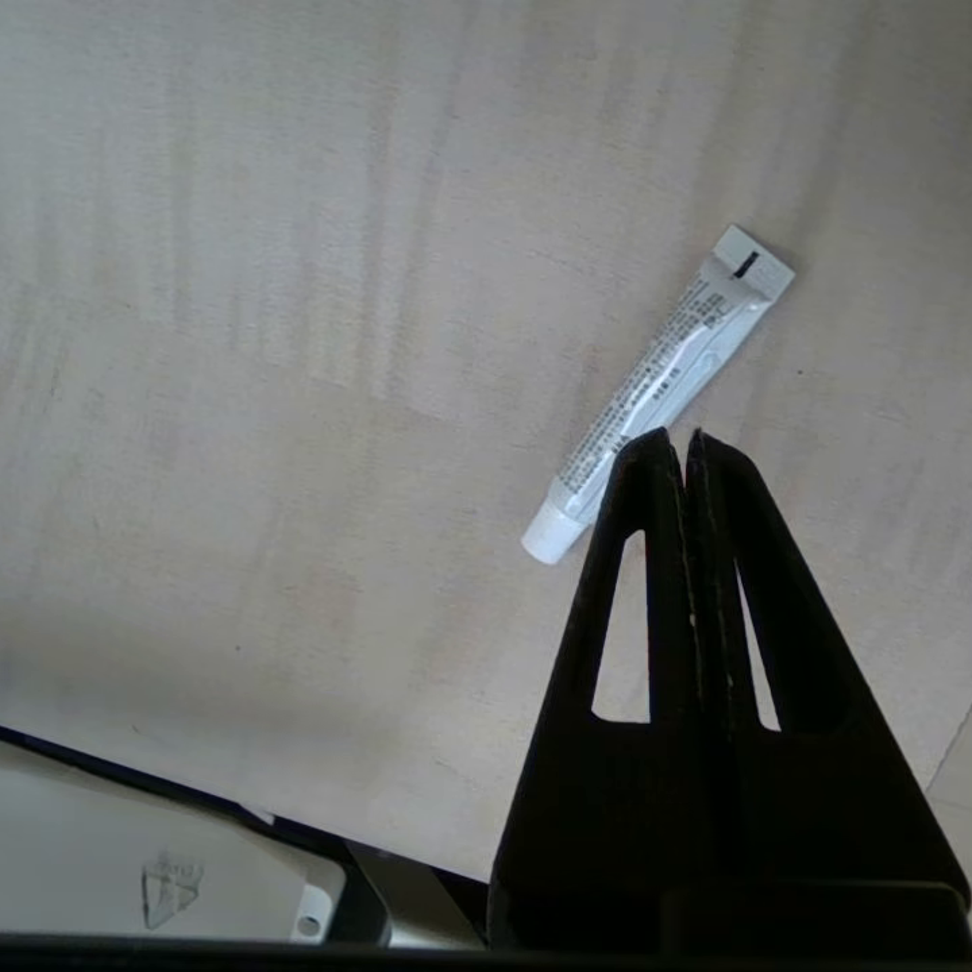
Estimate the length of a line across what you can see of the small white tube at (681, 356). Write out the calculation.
Physical size ~ 7.6 cm
Edge pixels: (532, 553), (764, 248)
Size in the image = sqrt((764 - 532)**2 + (553 - 248)**2) = 383 px
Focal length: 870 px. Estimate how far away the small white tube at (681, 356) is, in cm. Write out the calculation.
Depth = focal length * physical size / size in the image = 870 * 7.6 / 383 = 17.3 cm
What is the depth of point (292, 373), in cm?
18.3
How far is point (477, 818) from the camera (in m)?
0.21
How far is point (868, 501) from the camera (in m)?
0.18
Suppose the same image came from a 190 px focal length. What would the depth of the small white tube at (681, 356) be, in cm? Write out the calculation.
Depth = focal length * physical size / size in the image = 190 * 7.6 / 383 = 3.8 cm
